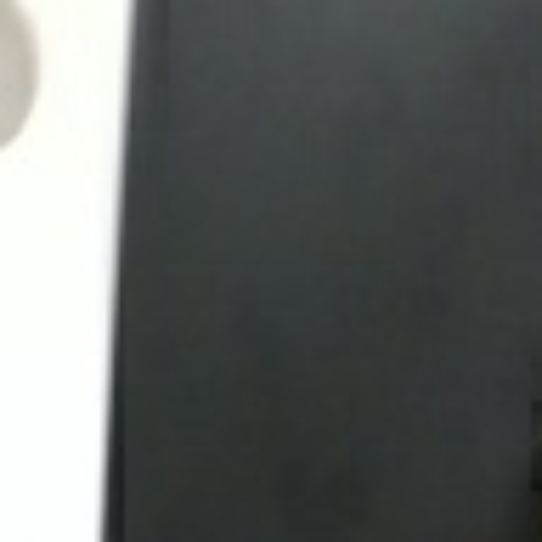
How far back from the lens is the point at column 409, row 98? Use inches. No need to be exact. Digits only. 9
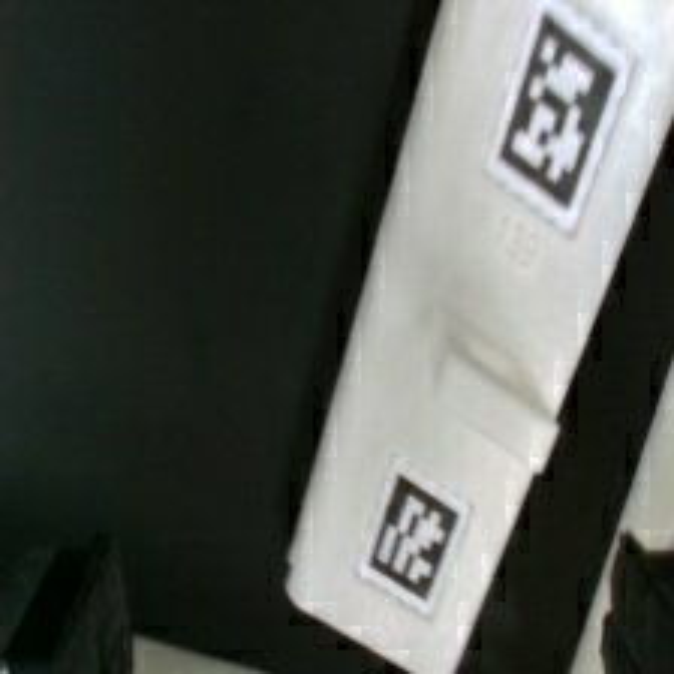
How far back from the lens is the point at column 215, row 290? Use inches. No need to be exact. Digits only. 5
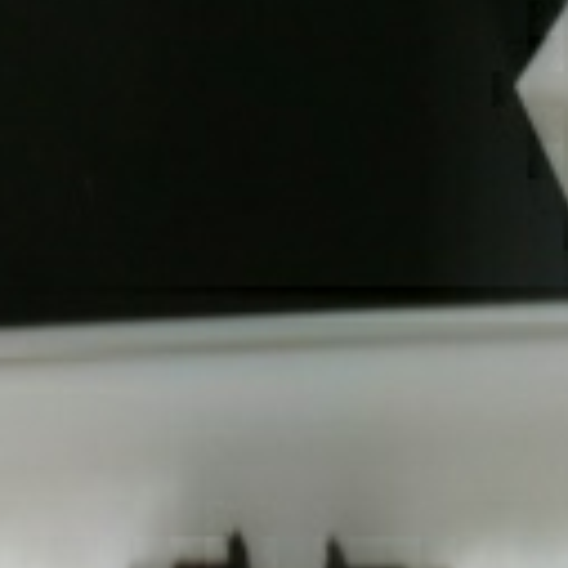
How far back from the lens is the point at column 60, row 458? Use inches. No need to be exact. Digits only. 3
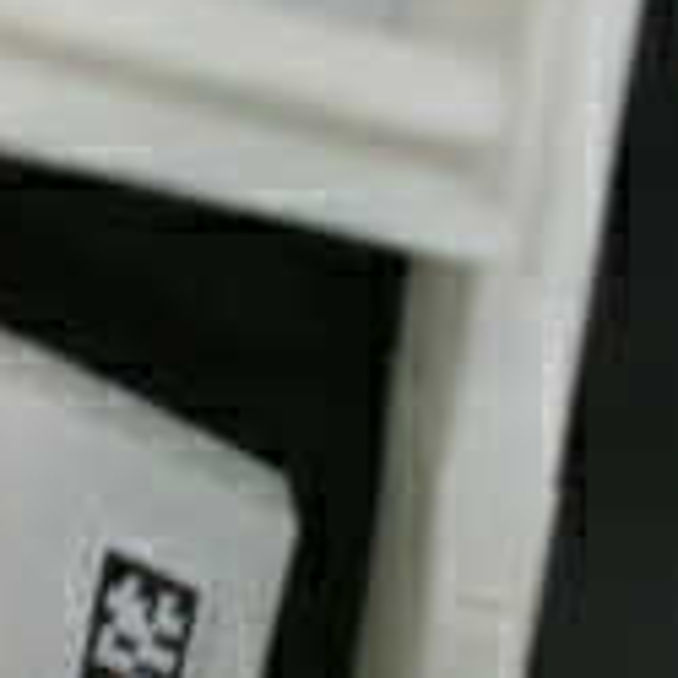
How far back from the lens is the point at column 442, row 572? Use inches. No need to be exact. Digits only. 6
